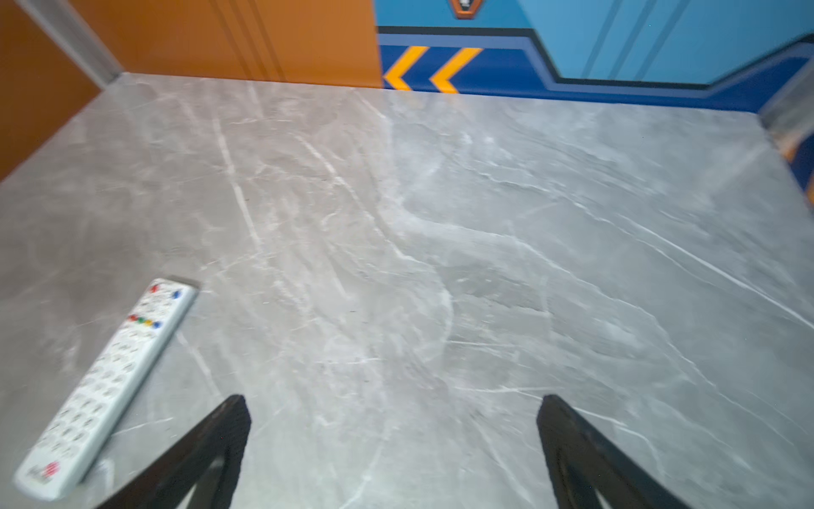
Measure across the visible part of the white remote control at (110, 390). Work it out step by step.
Physical span ≈ 5.2 cm
Endpoints: (85, 373), (128, 403)
Span in the image = √((128 - 85)² + (403 - 373)²) = 52 px
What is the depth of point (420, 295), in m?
0.307
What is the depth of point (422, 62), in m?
0.471
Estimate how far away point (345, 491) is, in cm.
23.3
